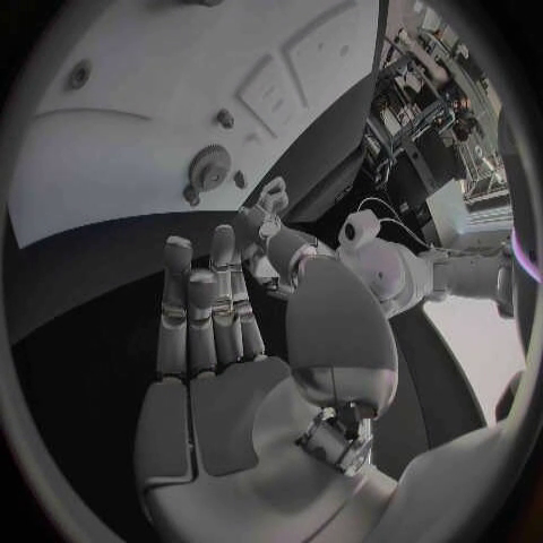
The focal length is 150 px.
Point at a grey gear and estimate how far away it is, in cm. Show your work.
Pixel: (207, 170)
Edges: (192, 185), (227, 150)
Size in pixels = sqrt((227 - 192)**2 + (185 - 150)**2) = 49 px
True size ~ 5.7 cm
Distance from the camera = focal length * true size / size in pixels = 150 * 5.7 / 49 = 17.4 cm
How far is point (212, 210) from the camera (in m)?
0.285
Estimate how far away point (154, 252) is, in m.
0.243
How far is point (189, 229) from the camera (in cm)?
27.8
